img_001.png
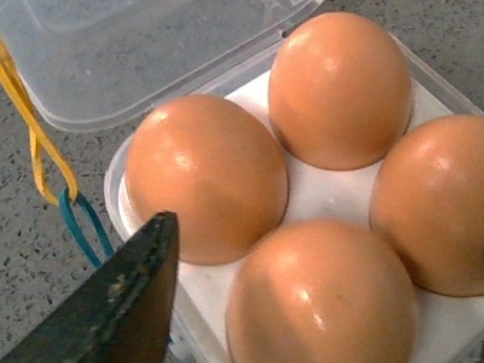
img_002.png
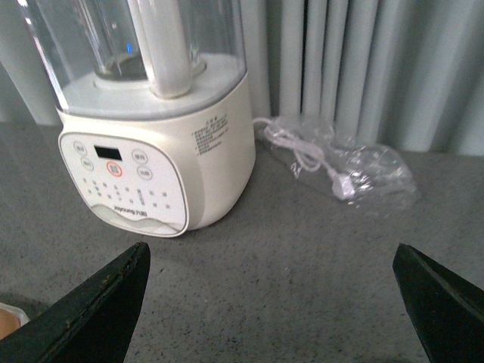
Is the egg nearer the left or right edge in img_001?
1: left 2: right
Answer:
2
